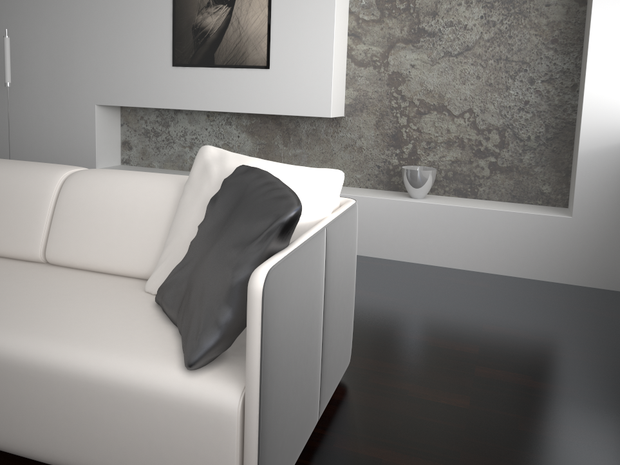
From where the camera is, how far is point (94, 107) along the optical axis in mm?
4166

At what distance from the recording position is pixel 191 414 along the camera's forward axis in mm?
1354

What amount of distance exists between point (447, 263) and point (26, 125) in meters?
3.38

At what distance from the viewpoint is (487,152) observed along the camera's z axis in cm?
353

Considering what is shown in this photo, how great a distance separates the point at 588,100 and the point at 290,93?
5.78 feet

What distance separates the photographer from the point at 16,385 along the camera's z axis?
1.51 metres

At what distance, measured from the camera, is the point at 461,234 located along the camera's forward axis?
343 cm

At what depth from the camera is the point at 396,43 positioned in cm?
357

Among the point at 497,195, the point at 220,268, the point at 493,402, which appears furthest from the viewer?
the point at 497,195

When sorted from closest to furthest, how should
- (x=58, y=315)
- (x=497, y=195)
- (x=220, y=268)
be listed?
(x=220, y=268), (x=58, y=315), (x=497, y=195)

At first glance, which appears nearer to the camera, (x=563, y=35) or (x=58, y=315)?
(x=58, y=315)

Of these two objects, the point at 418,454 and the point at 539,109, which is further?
the point at 539,109

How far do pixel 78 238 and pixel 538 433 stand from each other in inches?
66.1

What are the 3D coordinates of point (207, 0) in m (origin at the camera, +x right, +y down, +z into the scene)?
(-0.69, -1.55, 3.66)

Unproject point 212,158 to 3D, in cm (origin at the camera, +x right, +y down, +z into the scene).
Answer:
(-33, -25, 192)

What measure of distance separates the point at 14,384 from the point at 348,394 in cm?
106

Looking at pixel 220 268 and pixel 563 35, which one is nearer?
pixel 220 268

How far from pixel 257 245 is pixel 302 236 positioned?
0.19 metres

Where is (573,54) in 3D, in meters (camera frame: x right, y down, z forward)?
(1.56, -1.04, 3.23)

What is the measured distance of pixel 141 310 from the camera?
1.74 metres

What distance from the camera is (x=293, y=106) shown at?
11.9ft

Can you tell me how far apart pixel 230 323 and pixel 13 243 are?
4.00 feet

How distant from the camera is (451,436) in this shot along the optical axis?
1.84 m
